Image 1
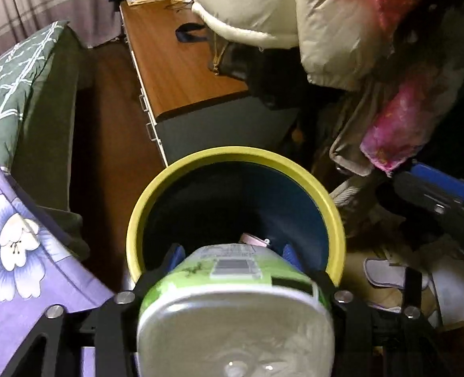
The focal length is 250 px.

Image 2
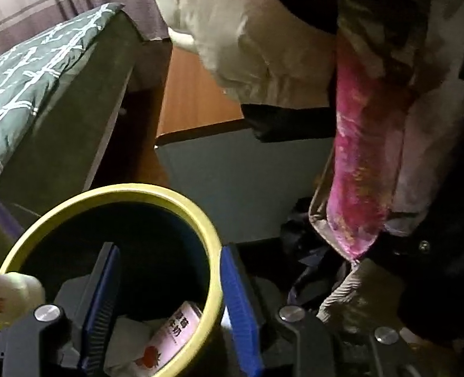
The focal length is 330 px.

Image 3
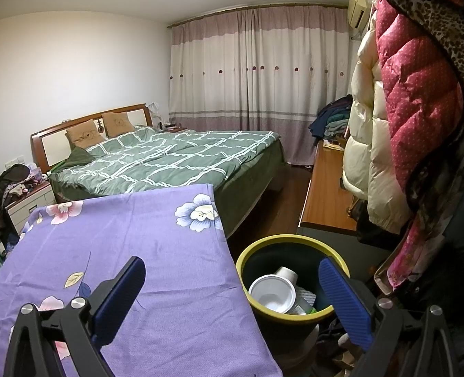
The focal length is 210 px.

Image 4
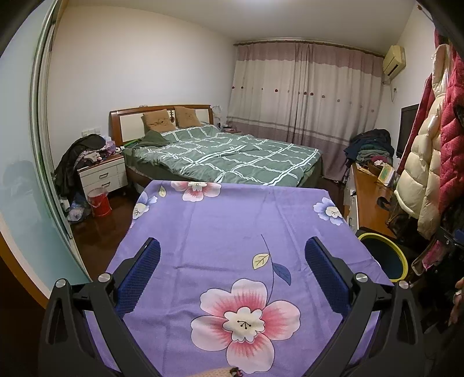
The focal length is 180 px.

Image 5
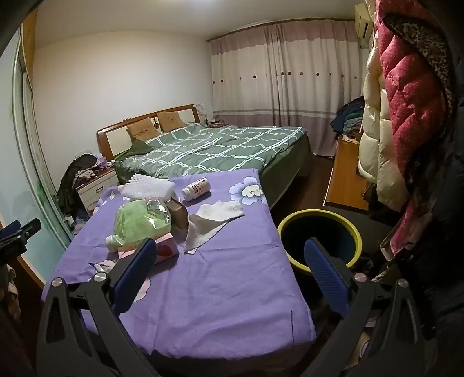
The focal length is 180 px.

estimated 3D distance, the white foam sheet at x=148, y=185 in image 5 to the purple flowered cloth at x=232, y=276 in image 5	31 centimeters
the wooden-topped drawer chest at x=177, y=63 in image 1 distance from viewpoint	66 centimeters
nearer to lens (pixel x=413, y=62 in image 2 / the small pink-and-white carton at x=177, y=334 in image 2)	pixel x=413, y=62 in image 2
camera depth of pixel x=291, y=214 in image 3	190 centimeters
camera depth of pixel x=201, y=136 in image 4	238 centimeters
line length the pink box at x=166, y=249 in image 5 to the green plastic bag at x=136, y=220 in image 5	9 centimeters
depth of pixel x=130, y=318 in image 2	42 centimeters
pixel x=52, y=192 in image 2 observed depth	88 centimeters
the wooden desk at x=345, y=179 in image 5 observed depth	86 centimeters
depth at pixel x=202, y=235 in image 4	40 centimeters
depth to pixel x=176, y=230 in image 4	40 centimeters
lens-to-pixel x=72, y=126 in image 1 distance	102 centimeters
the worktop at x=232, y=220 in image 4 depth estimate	46 centimeters
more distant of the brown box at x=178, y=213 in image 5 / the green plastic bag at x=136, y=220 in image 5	the brown box
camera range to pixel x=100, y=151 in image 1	125 centimeters
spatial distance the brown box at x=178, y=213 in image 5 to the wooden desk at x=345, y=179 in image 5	92 centimeters
